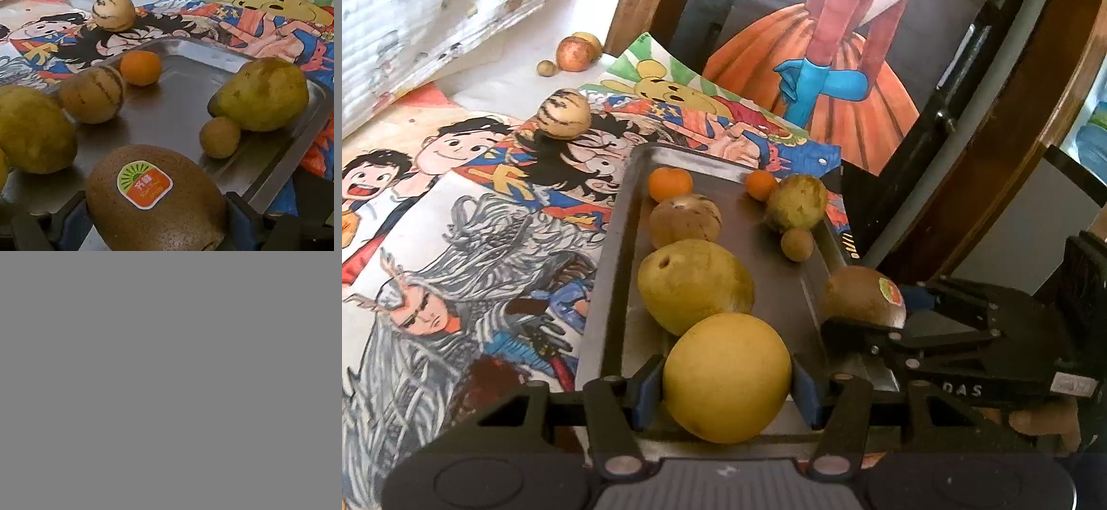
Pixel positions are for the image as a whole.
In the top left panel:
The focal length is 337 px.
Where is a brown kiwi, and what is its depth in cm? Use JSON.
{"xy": [156, 208], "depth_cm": 11.5}
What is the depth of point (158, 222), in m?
0.114
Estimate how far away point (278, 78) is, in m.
0.214
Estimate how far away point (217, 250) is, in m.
0.150
